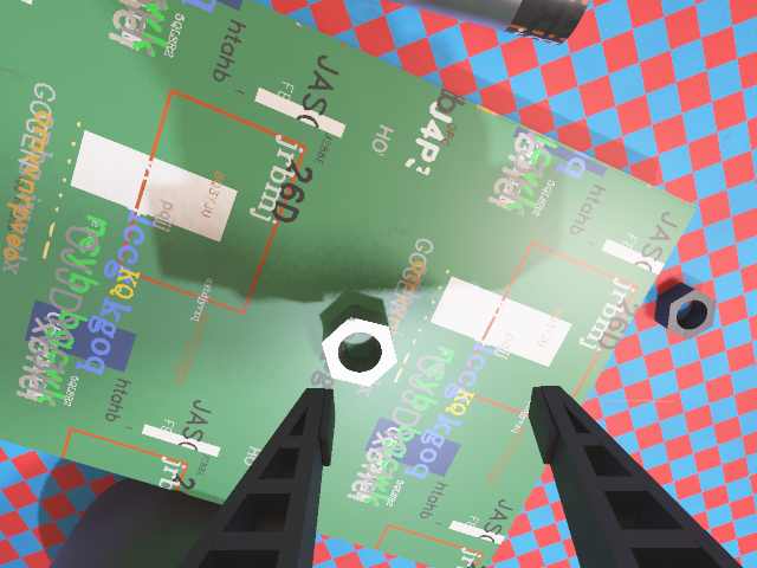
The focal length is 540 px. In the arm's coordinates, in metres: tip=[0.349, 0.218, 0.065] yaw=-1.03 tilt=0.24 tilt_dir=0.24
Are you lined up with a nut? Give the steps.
Nut: at (363, 365)
Where the gripper would land: (412, 336)
Offset right in the image ≈ -0.014 m
Offset up in the image ≈ -0.007 m
Image right, in the arm's axes = (cos(yaw), sin(yaw)) = (cos(-1.03), sin(-1.03)) = (0.515, -0.857)
Image up, in the arm's axes = (-sin(yaw), cos(yaw)) = (0.857, 0.515)
Move = offset right × image right + offset up × image up = -0.014 × (0.515, -0.857) + (-0.007) × (0.857, 0.515) = (-0.013, 0.008) m
Goal = tip + move = (0.349, 0.218) + (-0.013, 0.008) = (0.336, 0.226) m
Distance to move = √((-0.013)² + 0.008²) = 0.015 m
Lined up (within 0.02 m)? 0.015 < 0.02, so yes
